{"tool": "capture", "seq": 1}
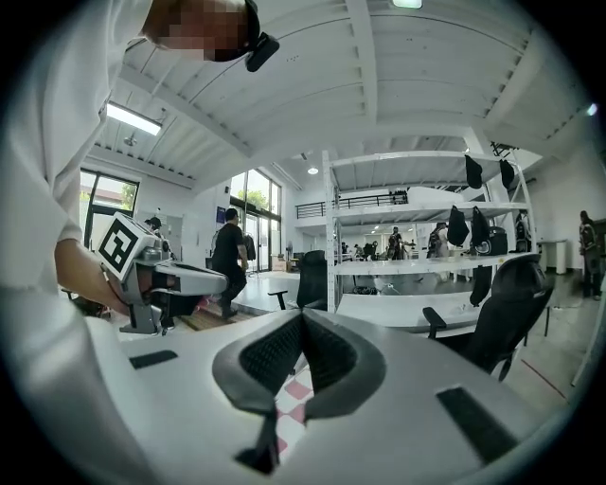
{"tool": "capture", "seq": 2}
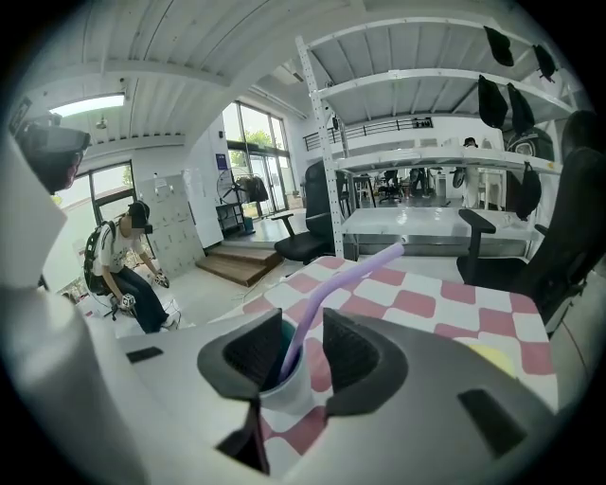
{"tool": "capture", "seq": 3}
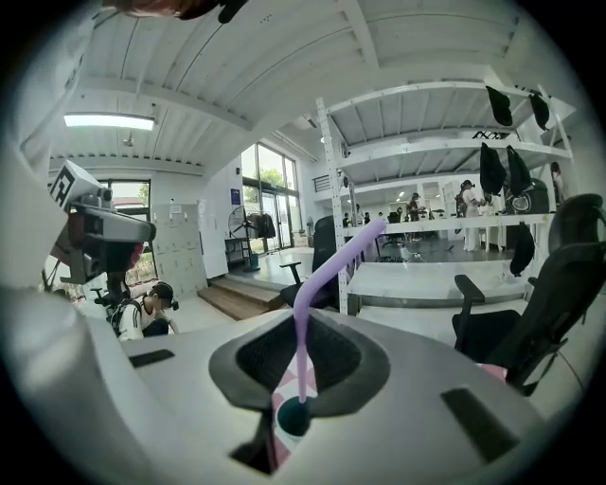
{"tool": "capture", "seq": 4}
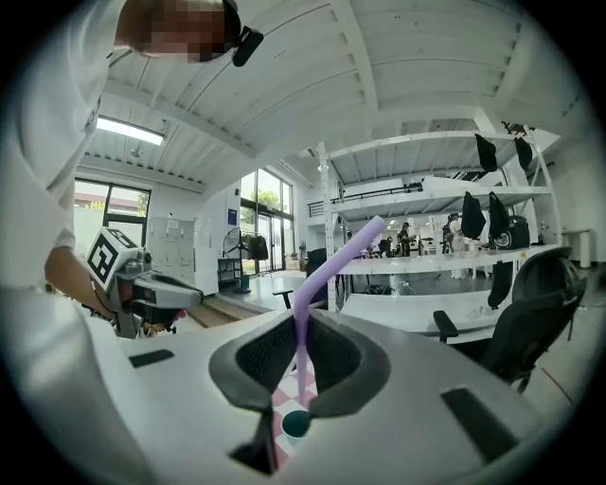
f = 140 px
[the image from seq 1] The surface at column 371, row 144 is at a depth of 4.25m.
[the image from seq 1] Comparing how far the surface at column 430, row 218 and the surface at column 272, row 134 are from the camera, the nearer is the surface at column 430, row 218.
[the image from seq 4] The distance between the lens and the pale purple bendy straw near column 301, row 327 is 0.09m.
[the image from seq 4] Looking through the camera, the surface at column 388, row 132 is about 3.56m away.
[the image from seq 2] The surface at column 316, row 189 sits 1.32m from the camera.
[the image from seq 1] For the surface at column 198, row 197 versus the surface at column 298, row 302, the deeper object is the surface at column 198, row 197.
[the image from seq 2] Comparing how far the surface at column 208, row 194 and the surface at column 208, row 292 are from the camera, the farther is the surface at column 208, row 194.
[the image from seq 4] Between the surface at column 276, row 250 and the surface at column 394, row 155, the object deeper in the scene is the surface at column 276, row 250.
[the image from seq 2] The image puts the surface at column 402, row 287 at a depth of 0.28m.
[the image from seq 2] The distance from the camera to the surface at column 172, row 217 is 2.01m.
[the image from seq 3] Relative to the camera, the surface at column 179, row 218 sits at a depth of 2.14m.
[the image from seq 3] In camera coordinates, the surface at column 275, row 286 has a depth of 2.06m.
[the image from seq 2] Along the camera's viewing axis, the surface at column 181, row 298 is 1.49m out.
